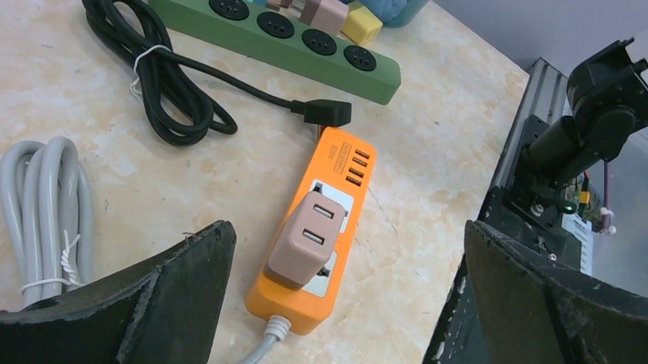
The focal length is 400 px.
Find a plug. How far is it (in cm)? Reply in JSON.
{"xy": [302, 251], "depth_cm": 20.3}
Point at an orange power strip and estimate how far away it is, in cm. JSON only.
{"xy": [337, 176], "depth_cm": 30.0}
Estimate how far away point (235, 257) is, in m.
0.263
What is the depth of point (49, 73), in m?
0.281
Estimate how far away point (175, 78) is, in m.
0.296
